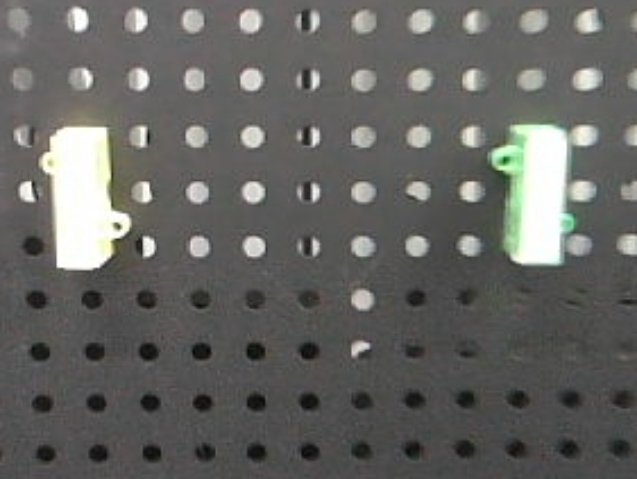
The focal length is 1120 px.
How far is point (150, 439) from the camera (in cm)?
33.6
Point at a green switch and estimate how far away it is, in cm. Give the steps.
Pixel: (536, 153)
Edges: (527, 125), (535, 263)
Span in pixels = √((535 − 527)² + (263 − 125)²) = 138 px
True span ≈ 3.8 cm
Distance from the camera = focal length × true span ÷ span in pixels = 1120 × 3.8 ÷ 138 = 30.8 cm
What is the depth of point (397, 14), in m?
0.314
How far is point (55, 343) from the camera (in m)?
0.328
